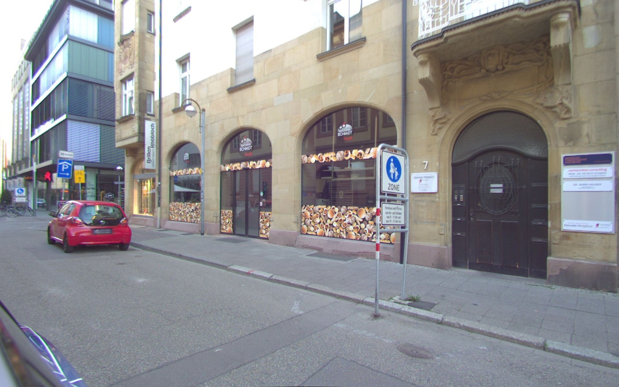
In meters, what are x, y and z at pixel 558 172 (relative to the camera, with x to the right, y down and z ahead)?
(4.13, -0.32, 5.24)

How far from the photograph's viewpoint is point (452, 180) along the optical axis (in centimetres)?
641

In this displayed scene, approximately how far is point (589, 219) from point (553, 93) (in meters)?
2.00

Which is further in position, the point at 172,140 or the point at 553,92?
the point at 172,140

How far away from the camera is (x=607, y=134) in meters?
4.82

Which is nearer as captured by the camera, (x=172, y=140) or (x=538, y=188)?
(x=538, y=188)

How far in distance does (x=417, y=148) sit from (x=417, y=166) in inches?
398

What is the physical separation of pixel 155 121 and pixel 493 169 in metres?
14.2

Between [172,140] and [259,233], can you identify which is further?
[172,140]

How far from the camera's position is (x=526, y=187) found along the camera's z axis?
5761 mm

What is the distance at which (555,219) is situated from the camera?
5276 mm

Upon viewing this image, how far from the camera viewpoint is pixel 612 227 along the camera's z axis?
15.6 feet

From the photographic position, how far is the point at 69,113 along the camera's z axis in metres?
25.6

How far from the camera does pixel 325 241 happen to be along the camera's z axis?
8.36 meters

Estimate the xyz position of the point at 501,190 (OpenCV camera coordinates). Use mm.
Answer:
(3702, -34, 6048)

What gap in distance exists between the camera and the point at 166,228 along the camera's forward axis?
14.2 m

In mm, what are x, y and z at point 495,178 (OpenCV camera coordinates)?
(3627, -253, 6109)

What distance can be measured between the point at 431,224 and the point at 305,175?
394 cm

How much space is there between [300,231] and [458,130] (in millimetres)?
4805

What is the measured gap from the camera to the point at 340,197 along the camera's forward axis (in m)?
22.4

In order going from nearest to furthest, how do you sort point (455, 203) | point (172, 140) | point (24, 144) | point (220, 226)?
point (455, 203) < point (220, 226) < point (172, 140) < point (24, 144)

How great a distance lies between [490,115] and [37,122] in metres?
42.8

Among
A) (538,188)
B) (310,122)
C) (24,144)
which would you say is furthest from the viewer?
(24,144)
